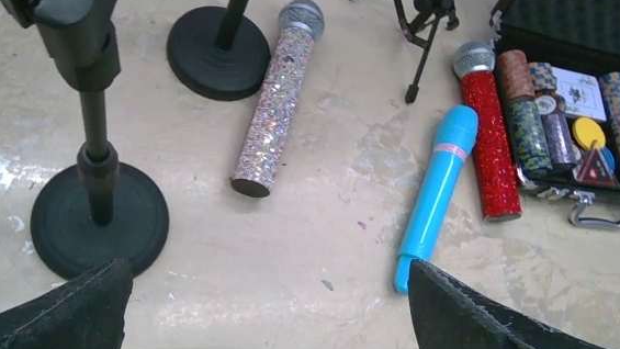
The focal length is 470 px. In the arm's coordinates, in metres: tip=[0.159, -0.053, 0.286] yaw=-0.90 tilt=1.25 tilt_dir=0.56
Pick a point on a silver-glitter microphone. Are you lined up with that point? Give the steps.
Silver-glitter microphone: pixel (302, 23)
Spot straight below the gripper: (171, 337)
Offset right in the image ≈ 0.097 m
Offset up in the image ≈ 0.317 m
Image right, in the arm's axes = (cos(yaw), sin(yaw)) = (cos(-0.90), sin(-0.90)) = (0.622, -0.783)
Image up, in the arm's axes = (-sin(yaw), cos(yaw)) = (0.783, 0.622)
Move = offset right · image right + offset up · image up = 0.097 · (0.622, -0.783) + 0.317 · (0.783, 0.622) = (0.309, 0.121) m
Target = tip + move = (0.159, -0.053) + (0.309, 0.121) = (0.468, 0.068) m
Length of the move = √(0.309² + 0.121²) = 0.332 m
Lined up (within 0.02 m)? 0.332 ≥ 0.02, so no
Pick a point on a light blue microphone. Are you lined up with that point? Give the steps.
Light blue microphone: pixel (453, 141)
Spot straight below the gripper: (171, 337)
Offset right in the image ≈ 0.280 m
Offset up in the image ≈ 0.216 m
Image right, in the arm's axes = (cos(yaw), sin(yaw)) = (cos(-0.90), sin(-0.90)) = (0.622, -0.783)
Image up, in the arm's axes = (-sin(yaw), cos(yaw)) = (0.783, 0.622)
Move = offset right · image right + offset up · image up = 0.280 · (0.622, -0.783) + 0.216 · (0.783, 0.622) = (0.343, -0.085) m
Target = tip + move = (0.159, -0.053) + (0.343, -0.085) = (0.502, -0.138) m
Length of the move = √(0.343² + (-0.085)²) = 0.353 m
Lined up (within 0.02 m)? 0.353 ≥ 0.02, so no
